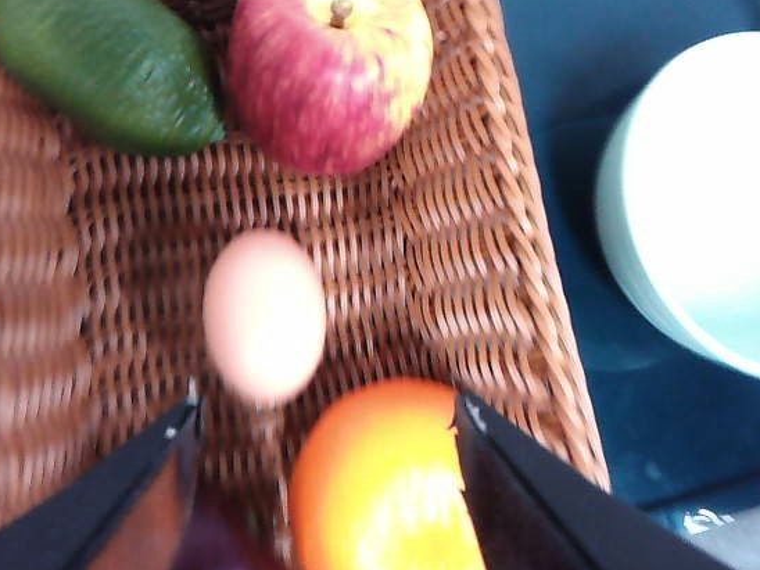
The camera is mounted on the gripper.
For the egg at (264, 293), is its width over 2cm? Write 1 for yes and 0 for no. -> 1
Roughly how long would you say the egg at (264, 293) is, in cm? -> 6.1cm.
The basket at (65, 251) to the egg at (264, 293), how far, in cm? -> 7.8cm.
